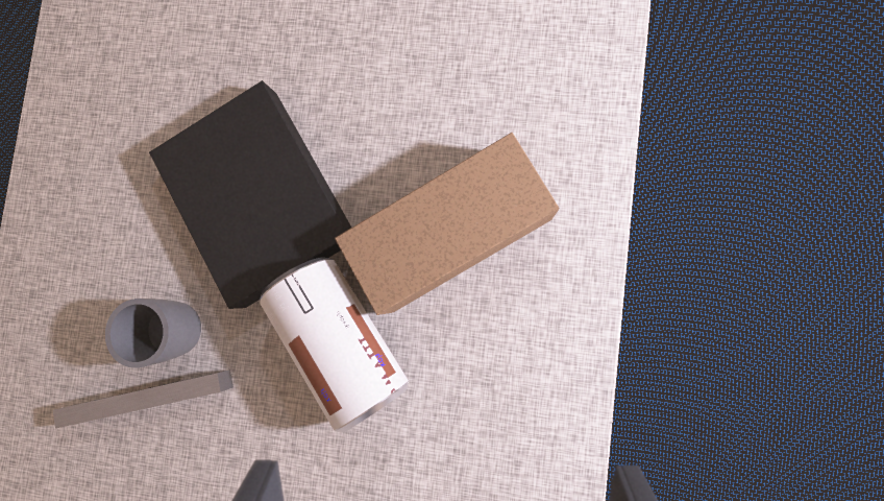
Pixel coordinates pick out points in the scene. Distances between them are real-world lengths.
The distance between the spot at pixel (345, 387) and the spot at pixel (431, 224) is 131 mm.
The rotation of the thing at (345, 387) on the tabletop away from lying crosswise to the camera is 57°.
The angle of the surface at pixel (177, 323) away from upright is 2°.
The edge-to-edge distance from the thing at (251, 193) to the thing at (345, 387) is 6 mm.
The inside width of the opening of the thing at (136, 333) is 45 mm.
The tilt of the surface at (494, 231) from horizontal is 0°.
